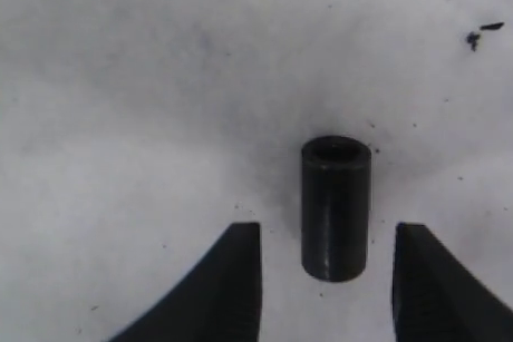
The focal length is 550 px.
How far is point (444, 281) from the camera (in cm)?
9.1
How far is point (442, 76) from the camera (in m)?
0.144
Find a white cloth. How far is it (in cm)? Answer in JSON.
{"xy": [135, 38], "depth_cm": 12.2}
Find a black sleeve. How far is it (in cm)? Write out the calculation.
Location: (337, 208)
Opposite edges: (336, 136), (336, 282)
Size in pixels = 282 - 136 = 146 px
Actual size ≈ 3.7 cm
Distance from the camera = focal length · actual size / size in pixels = 550 · 3.7 / 146 = 13.9 cm
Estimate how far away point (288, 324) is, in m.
0.161
